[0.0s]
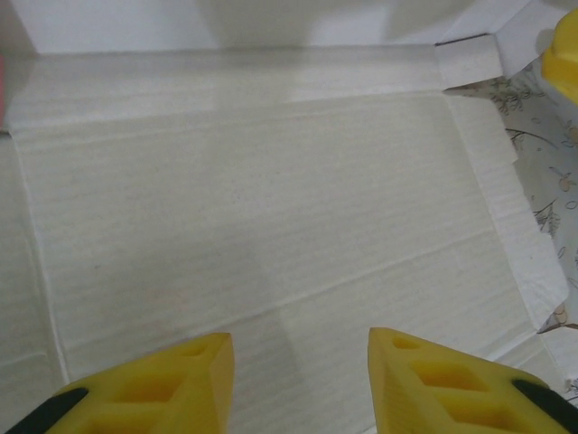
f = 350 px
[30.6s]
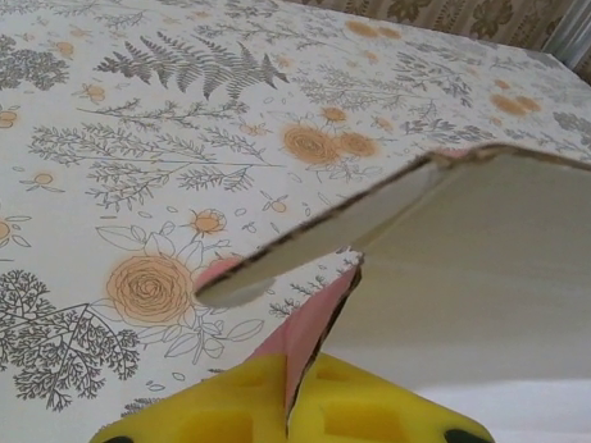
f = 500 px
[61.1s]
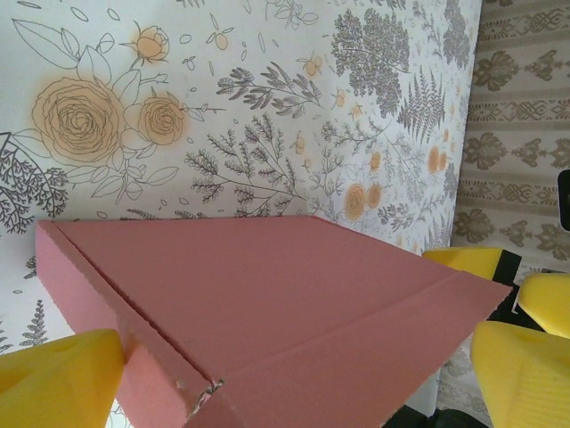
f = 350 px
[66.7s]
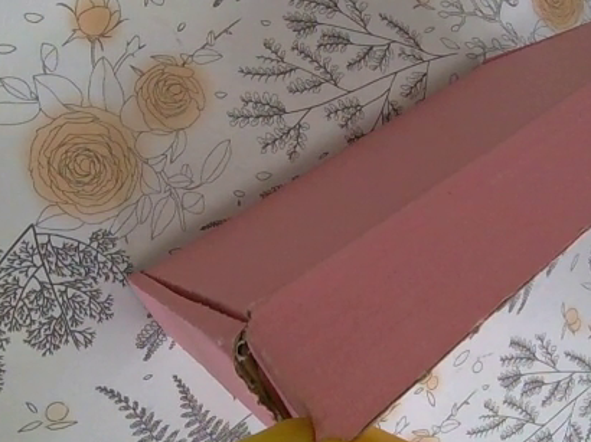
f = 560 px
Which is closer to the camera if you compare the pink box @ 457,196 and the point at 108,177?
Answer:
The pink box @ 457,196.
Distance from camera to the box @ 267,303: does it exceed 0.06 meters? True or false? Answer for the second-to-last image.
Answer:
True.
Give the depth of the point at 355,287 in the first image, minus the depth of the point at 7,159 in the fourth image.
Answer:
-0.058 meters.
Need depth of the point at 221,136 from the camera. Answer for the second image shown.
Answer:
0.337 meters.
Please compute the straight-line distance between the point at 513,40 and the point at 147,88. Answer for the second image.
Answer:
0.610 meters.
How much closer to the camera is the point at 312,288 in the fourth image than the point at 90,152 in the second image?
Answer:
0.187 meters.
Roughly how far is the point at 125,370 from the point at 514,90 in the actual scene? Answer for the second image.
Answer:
0.534 meters.
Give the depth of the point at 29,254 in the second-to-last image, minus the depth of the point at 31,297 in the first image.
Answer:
0.055 meters.
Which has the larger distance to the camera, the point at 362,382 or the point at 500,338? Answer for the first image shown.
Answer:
The point at 500,338.
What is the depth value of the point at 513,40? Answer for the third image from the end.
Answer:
0.742 meters.
